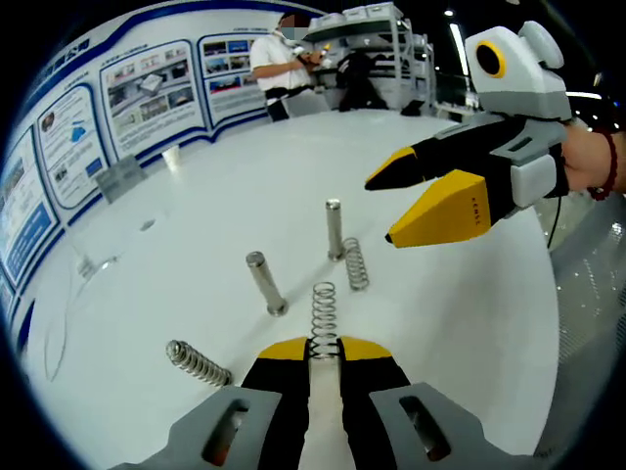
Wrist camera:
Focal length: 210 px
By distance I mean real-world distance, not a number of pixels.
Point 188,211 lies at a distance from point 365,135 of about 21 inches.
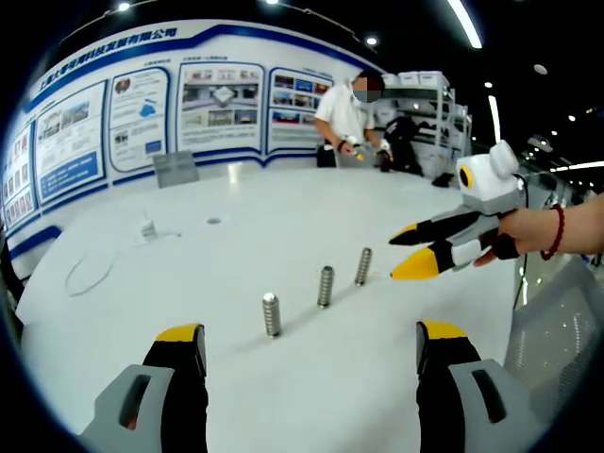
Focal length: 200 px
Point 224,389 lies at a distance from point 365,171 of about 59 inches.
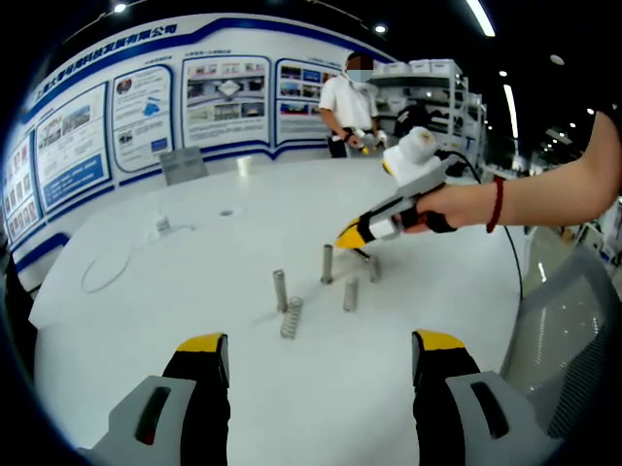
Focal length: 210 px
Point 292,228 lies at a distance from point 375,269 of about 8 inches.
